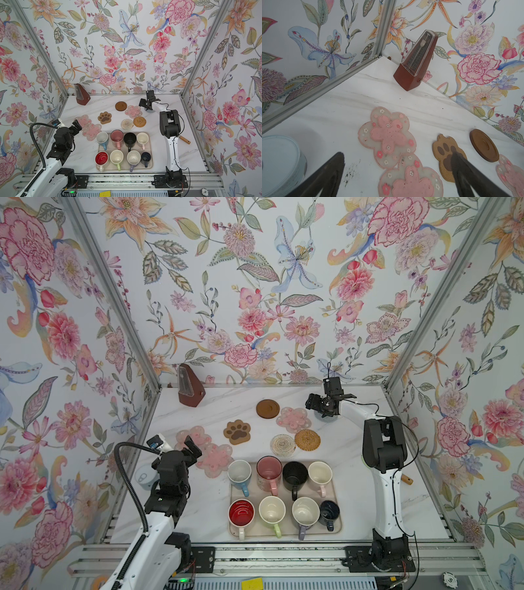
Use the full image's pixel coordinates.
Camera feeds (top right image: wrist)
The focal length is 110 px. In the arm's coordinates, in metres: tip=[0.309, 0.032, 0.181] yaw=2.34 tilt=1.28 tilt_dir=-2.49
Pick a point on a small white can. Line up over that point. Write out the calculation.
Small white can: at (271, 163)
Going straight down, the gripper lands at: (363, 191)
Gap right in the picture ≈ -0.132 m
Gap up in the picture ≈ 0.014 m
Picture right, in the arm's axes = (cos(yaw), sin(yaw)) = (cos(2.34), sin(2.34)) = (-0.696, 0.718)
Picture up, in the arm's axes = (-sin(yaw), cos(yaw)) = (-0.718, -0.696)
Move = gap right × picture right + gap up × picture up = -0.132 × (-0.696, 0.718) + 0.014 × (-0.718, -0.696) = (0.082, -0.105) m
Goal = tip + move = (0.309, 0.032) + (0.082, -0.105) = (0.391, -0.073) m
Distance to move = √(0.082² + (-0.105)²) = 0.133 m
Lined up to begin with (within 0.02 m)? 0.133 ≥ 0.02, so no
